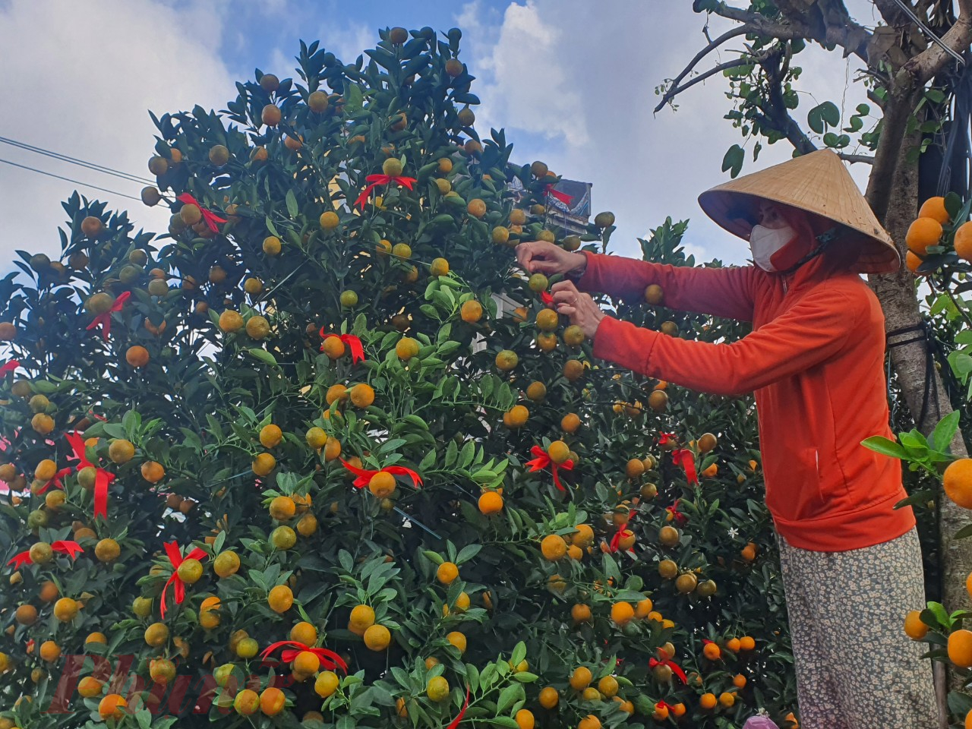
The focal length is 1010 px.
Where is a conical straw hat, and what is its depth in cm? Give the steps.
Location: (812, 197)
Edges: (703, 193), (897, 249)
Size in the image = √((897 − 703)² + (249 − 193)²) = 202 px
True size ≈ 41.9 cm
Depth = focal length × true size / size in the image = 1010 × 41.9 / 202 = 209.5 cm
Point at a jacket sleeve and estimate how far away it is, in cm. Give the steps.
Location: (742, 356)
Edges: (596, 356), (863, 319)
Size in the image = √((863 − 596)² + (356 − 319)²) = 270 px
True size ≈ 52.8 cm
Depth = focal length × true size / size in the image = 1010 × 52.8 / 270 = 197.5 cm
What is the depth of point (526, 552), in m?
1.846
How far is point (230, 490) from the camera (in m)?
1.842
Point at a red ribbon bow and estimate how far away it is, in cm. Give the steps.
Location: (301, 648)
Edges: (266, 648), (347, 664)
Size in the image = √((347 − 266)² + (664 − 648)²) = 83 px
True size ≈ 13.5 cm
Depth = focal length × true size / size in the image = 1010 × 13.5 / 83 = 164.3 cm
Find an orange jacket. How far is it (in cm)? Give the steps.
Location: (785, 381)
Edges: (610, 256), (913, 524)
Size in the image = √((913 − 610)² + (524 − 256)²) = 405 px
True size ≈ 81.3 cm
Depth = focal length × true size / size in the image = 1010 × 81.3 / 405 = 202.7 cm
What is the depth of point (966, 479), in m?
1.307
